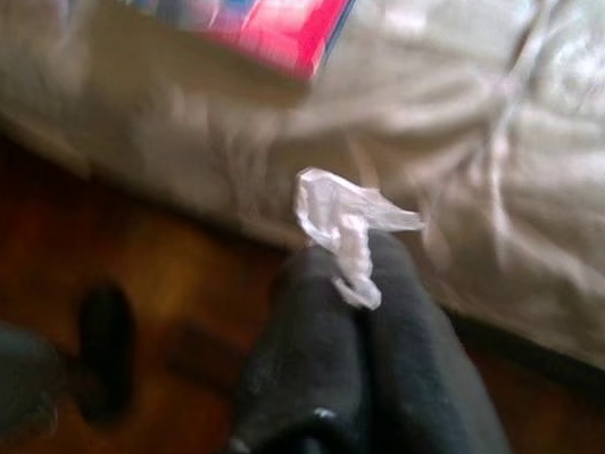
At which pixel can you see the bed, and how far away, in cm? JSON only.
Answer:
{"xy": [540, 159], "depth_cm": 26.2}

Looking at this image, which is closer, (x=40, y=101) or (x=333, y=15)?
(x=333, y=15)

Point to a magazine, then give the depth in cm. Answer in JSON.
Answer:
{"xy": [280, 6], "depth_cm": 25.8}

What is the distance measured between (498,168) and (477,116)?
33 mm

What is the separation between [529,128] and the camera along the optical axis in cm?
26.2

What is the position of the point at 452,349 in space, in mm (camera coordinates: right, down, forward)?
(20, 17, 60)

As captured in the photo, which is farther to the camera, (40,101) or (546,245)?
(40,101)

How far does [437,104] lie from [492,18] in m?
0.06

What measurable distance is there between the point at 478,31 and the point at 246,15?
0.440 ft

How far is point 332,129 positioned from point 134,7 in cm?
13.5

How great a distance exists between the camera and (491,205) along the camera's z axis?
0.27 m

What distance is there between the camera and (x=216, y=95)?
279 millimetres

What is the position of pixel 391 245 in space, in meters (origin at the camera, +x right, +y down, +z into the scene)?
(0.015, 0.003, 0.077)

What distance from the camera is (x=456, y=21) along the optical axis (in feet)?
0.87

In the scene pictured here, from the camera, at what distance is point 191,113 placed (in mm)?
293

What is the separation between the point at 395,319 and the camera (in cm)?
6.1

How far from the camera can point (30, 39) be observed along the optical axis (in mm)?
304

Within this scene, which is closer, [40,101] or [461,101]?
[461,101]

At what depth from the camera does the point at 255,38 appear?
25.7 centimetres

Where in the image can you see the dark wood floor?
[51, 308]
